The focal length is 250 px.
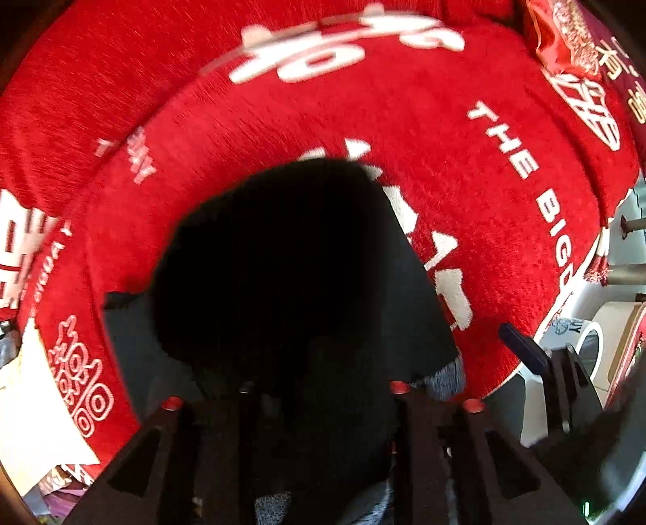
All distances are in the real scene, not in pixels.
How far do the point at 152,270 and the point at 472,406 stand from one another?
26.9cm

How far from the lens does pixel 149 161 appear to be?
232 millimetres

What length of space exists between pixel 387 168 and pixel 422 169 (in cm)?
3.2

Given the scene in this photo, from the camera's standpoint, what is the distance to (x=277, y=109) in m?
0.22

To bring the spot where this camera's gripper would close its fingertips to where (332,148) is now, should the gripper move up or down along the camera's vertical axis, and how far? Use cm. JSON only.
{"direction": "up", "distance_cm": 14.8}

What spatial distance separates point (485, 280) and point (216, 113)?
0.33 metres

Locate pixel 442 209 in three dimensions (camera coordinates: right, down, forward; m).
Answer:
(0.100, -0.056, 0.190)

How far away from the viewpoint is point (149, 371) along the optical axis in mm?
160

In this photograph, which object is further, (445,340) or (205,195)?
(205,195)

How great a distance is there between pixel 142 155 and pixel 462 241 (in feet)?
1.26

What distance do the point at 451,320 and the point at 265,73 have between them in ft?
1.12

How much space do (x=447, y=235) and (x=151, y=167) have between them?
1.083 ft

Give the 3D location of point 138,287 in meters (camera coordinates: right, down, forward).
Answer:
(-0.195, 0.012, 0.208)

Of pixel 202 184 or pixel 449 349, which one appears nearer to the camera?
pixel 449 349

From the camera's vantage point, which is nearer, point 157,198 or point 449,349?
point 449,349

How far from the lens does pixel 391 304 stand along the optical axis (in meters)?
0.15

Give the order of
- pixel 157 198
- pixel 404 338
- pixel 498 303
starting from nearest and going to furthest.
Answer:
1. pixel 404 338
2. pixel 498 303
3. pixel 157 198

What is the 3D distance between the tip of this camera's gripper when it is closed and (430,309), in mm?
77

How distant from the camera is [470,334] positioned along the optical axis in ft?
0.61

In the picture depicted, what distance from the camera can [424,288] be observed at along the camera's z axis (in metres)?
0.16

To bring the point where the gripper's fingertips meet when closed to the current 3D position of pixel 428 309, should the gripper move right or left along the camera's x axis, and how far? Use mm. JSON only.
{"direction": "right", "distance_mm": 70}

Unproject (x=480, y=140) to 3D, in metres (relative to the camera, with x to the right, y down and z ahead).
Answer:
(0.162, -0.140, 0.194)

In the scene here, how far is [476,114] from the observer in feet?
0.65

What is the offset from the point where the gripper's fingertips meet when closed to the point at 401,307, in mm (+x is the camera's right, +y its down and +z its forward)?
(49, -15, 23)

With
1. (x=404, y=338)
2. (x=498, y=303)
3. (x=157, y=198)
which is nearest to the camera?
(x=404, y=338)

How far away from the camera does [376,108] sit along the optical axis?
0.21 meters

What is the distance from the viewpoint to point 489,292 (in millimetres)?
186
